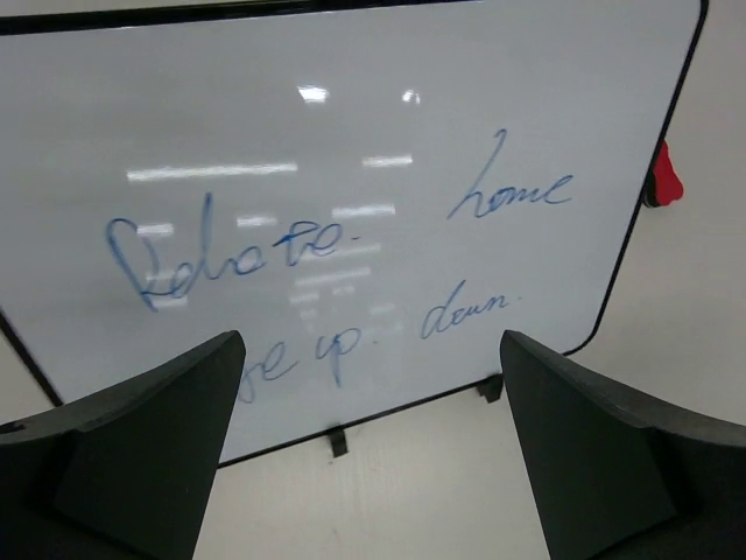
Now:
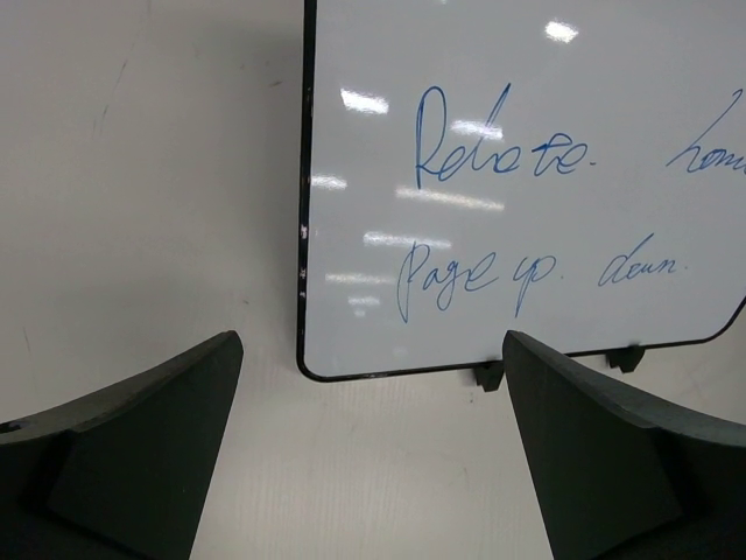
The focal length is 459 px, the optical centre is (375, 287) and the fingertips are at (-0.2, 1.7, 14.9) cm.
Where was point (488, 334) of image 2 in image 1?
[317, 407]
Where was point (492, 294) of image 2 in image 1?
[299, 376]
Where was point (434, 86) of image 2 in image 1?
[115, 219]
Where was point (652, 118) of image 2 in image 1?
[406, 181]
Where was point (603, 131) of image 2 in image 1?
[350, 206]
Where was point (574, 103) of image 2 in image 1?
[300, 191]
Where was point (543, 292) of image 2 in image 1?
[360, 359]
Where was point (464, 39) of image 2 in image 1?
[125, 168]
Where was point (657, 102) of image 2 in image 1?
[406, 165]
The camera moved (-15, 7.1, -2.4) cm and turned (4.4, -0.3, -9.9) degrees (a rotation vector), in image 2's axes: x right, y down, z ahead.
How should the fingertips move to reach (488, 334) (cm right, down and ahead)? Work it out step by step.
In image 1: (317, 407)
Lens distortion: small
Corrected for the turn = (317, 407) rotated by (-4.4, 0.3, 9.9) degrees = (295, 433)
Disparity in x = 295 − 488 = -193 px
Pixels from centre = 295 − 375 = -80 px
Depth = (focal length × move right − pixels from centre × move ahead) ÷ disparity = (459 × (-15) − (-80) × (-2.4)) ÷ (-193) = (-6885 − 192) ÷ (-193) = -7077 ÷ (-193) = 36.7 cm
Right of the camera = (x − centre x) × depth ÷ focal length = (488 − 375) × 36.7 ÷ 459 = 9.0 cm
Down from the camera = (y − centre y) × depth ÷ focal length = (334 − 287) × 36.7 ÷ 459 = 3.8 cm
Offset = (right, down, depth) − fingertips = (9.0, 3.8, 36.7) − (-0.2, 1.7, 14.9) = (9.2, 2.1, 21.8) cm
Between the fingers? no
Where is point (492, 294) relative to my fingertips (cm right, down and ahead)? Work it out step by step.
In image 1: (299, 376)
Lens distortion: small
Corrected for the turn = (299, 376) rotated by (-4.4, 0.3, 9.9) degrees = (283, 398)
Disparity in x = 283 − 492 = -209 px
Pixels from centre = 283 − 375 = -92 px
Depth = (focal length × move right − pixels from centre × move ahead) ÷ disparity = (459 × (-15) − (-92) × (-2.4)) ÷ (-209) = (-6885 − 220.8) ÷ (-209) = -7105.8 ÷ (-209) = 34.0 cm
Right of the camera = (x − centre x) × depth ÷ focal length = (492 − 375) × 34.0 ÷ 459 = 8.7 cm
Down from the camera = (y − centre y) × depth ÷ focal length = (294 − 287) × 34.0 ÷ 459 = 0.5 cm
Offset = (right, down, depth) − fingertips = (8.7, 0.5, 34.0) − (-0.2, 1.7, 14.9) = (8.9, -1.2, 19.1) cm
Between the fingers? no
